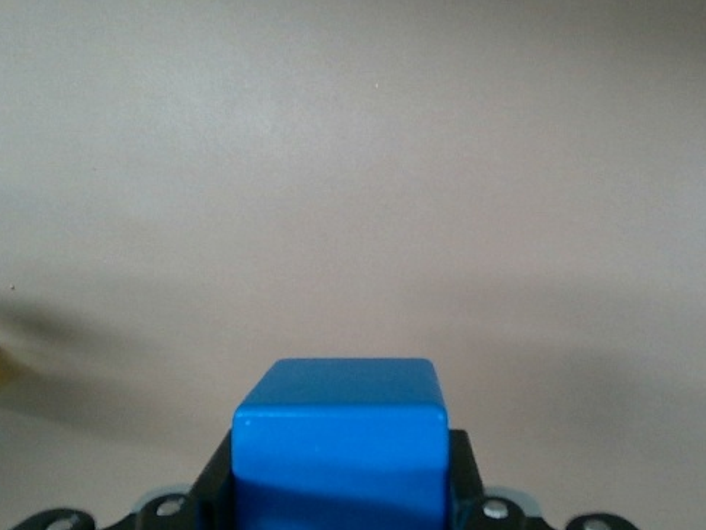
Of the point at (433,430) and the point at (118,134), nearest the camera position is the point at (433,430).
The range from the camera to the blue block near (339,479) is 0.129 m.
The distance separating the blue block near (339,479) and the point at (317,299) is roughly 0.305 m.
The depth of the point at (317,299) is 0.432 m.
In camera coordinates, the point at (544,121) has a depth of 0.390 m.
